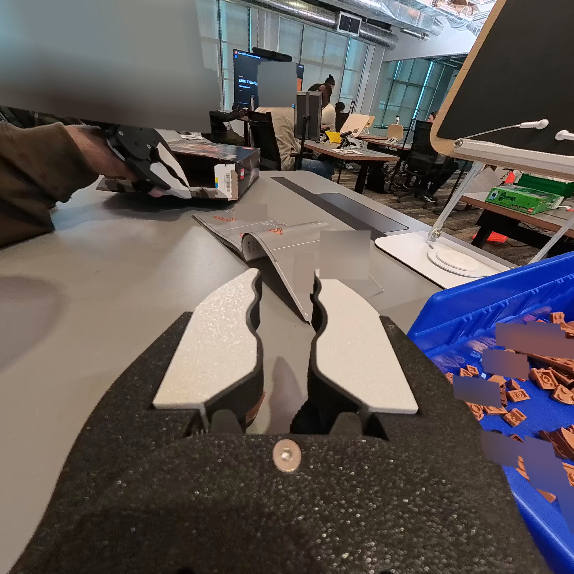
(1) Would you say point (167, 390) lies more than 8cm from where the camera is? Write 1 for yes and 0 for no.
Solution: 0
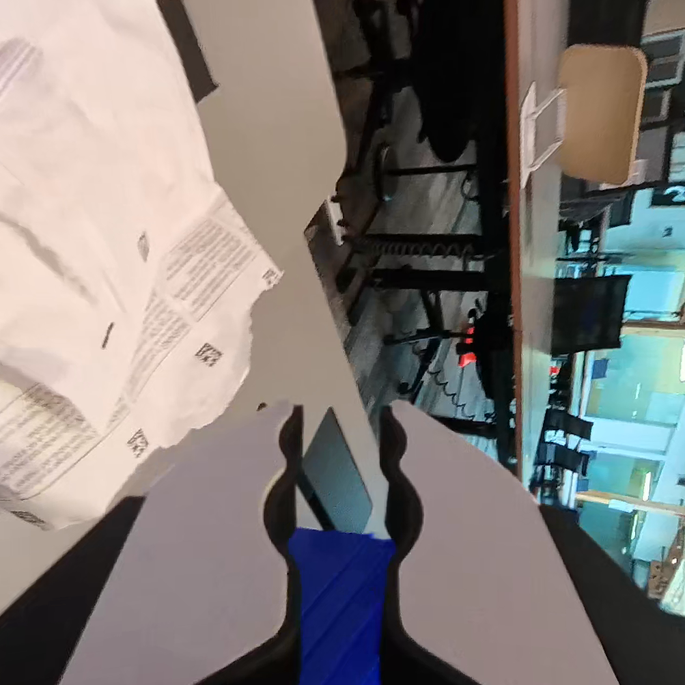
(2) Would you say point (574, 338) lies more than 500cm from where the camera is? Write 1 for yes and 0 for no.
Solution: 0
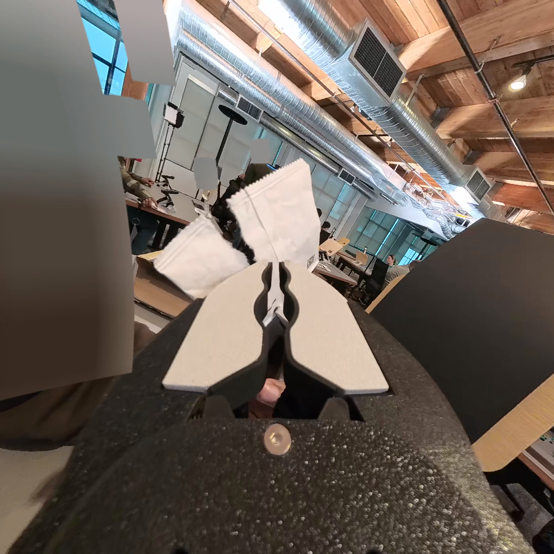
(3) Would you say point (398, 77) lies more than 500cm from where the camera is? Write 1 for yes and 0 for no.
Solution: 0
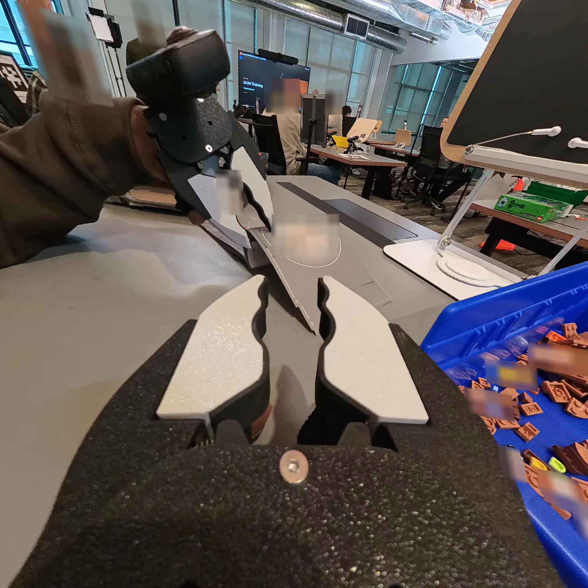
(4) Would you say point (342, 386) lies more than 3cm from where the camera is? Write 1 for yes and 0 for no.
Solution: 1
